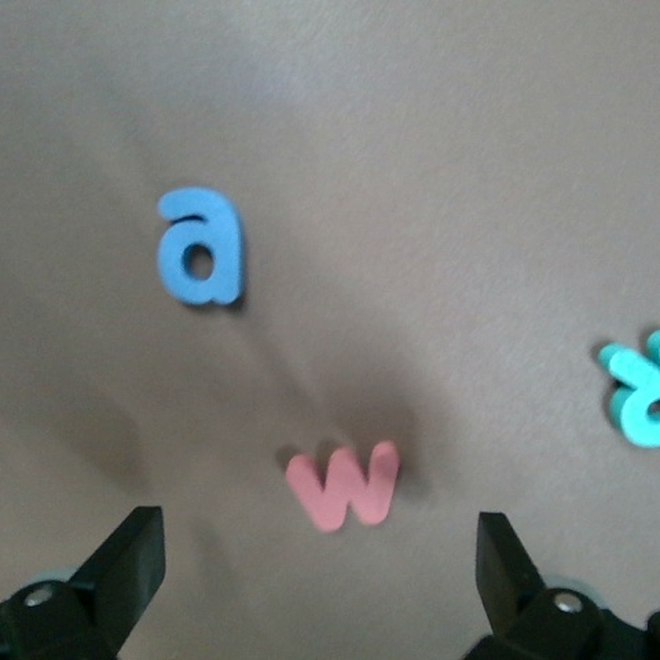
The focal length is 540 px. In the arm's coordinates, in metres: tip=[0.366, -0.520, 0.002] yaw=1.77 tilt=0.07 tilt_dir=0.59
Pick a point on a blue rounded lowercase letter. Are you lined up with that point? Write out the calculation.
Blue rounded lowercase letter: pixel (201, 246)
Where the gripper would land: (321, 531)
Offset right in the image ~ -0.034 m
Offset up in the image ~ 0.089 m
Image right, in the arm's axes = (cos(yaw), sin(yaw)) = (cos(1.77), sin(1.77)) = (-0.198, 0.980)
Image up, in the arm's axes = (-sin(yaw), cos(yaw)) = (-0.980, -0.198)
Move = offset right * image right + offset up * image up = -0.034 * (-0.198, 0.980) + 0.089 * (-0.980, -0.198) = (-0.080, -0.051) m
Target = tip + move = (0.366, -0.520) + (-0.080, -0.051) = (0.286, -0.571) m
Distance to move = sqrt((-0.080)**2 + (-0.051)**2) = 0.095 m
Lined up (within 0.02 m)? 0.095 >= 0.02, so no
